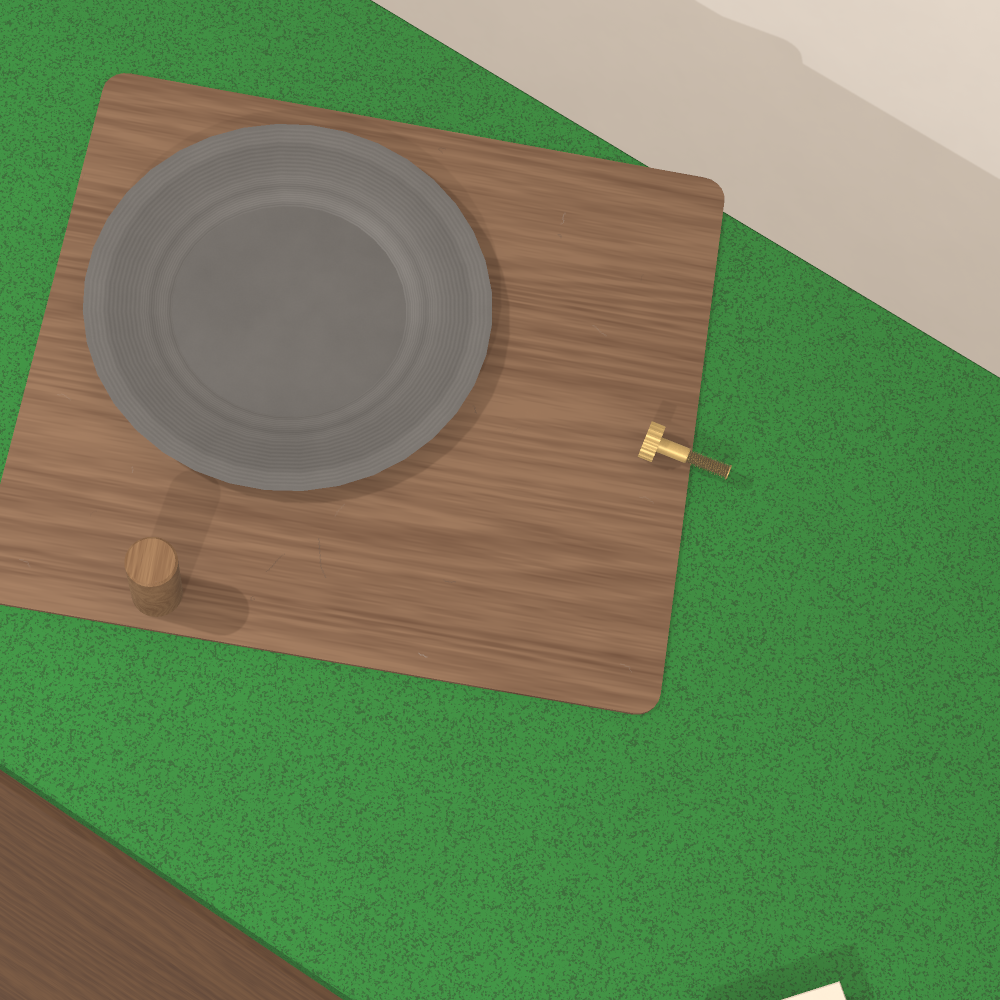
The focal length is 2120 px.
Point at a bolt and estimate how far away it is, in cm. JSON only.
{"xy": [677, 452], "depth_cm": 131.7}
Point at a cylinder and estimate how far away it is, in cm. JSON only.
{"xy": [153, 576], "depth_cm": 121.4}
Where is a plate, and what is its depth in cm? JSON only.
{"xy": [287, 307], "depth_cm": 134.2}
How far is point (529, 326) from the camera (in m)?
1.358
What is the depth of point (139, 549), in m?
1.219
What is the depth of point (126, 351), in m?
1.313
